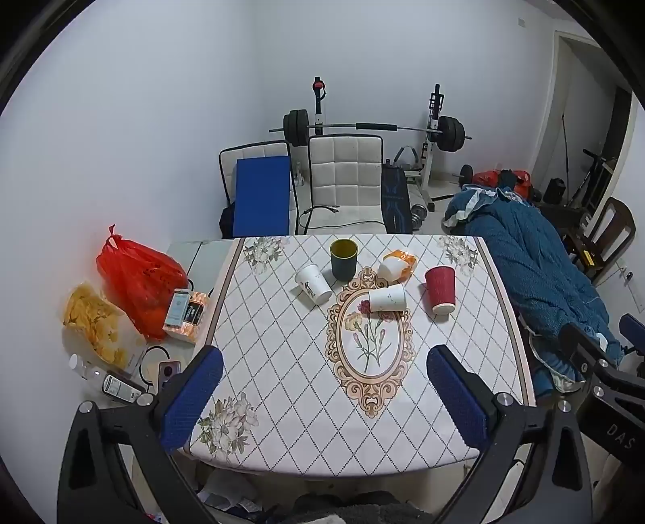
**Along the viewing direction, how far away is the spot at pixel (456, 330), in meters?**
~0.565 m

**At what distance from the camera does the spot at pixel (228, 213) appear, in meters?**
~1.290 m

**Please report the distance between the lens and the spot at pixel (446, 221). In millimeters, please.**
~1804 mm

